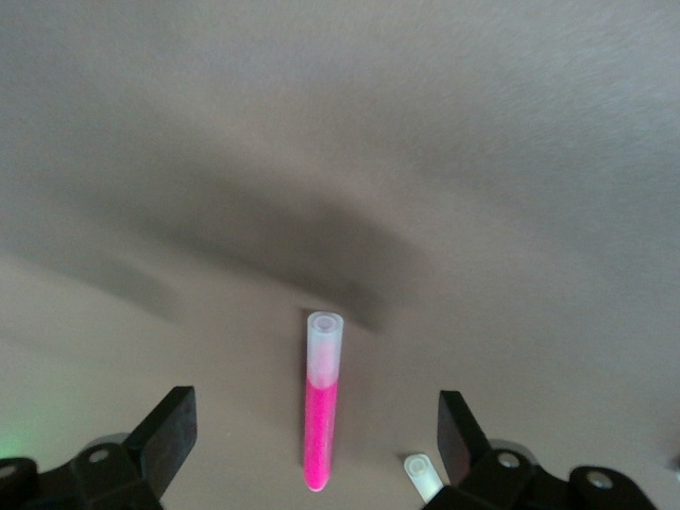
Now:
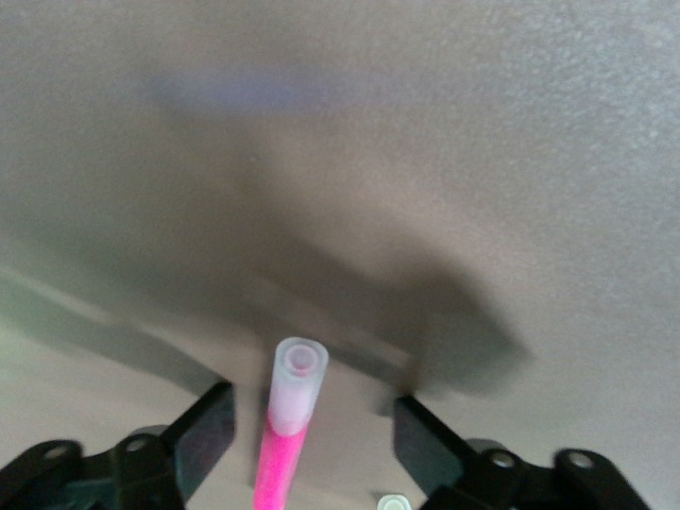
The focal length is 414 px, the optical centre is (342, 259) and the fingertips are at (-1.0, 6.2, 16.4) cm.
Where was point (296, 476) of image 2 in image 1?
[335, 428]
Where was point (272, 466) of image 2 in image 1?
[314, 417]
